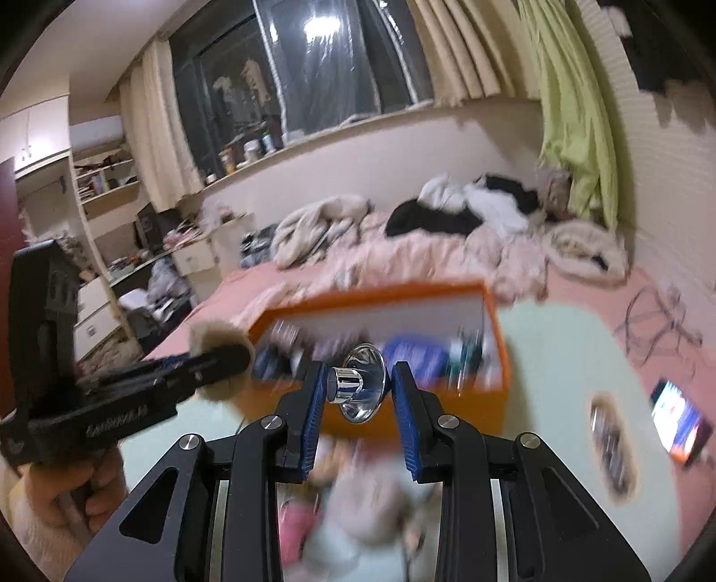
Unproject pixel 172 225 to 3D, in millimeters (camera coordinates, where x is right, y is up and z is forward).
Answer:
(-1396, 567, 1683)

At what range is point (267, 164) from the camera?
4.601 feet

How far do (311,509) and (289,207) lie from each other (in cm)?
153.6

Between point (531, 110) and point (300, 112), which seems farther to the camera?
point (300, 112)

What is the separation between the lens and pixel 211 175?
5.223 feet

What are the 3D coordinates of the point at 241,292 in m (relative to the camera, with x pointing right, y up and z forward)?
(-0.500, 0.034, 1.111)

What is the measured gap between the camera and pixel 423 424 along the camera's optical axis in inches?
3.10

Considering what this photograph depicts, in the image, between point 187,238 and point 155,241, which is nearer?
point 187,238

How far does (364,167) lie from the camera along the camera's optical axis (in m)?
1.27

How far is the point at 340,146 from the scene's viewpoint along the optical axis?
49.37 inches

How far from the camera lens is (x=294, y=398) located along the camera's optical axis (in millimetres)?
94

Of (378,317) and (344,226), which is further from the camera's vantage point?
(344,226)

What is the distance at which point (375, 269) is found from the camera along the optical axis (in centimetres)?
58.7

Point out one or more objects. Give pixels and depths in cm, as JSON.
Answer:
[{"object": "box", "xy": [471, 411], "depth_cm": 13.8}]

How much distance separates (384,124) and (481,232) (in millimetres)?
749

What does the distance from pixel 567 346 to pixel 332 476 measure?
0.23 metres

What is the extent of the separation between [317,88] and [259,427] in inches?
63.90

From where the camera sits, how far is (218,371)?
0.438 feet
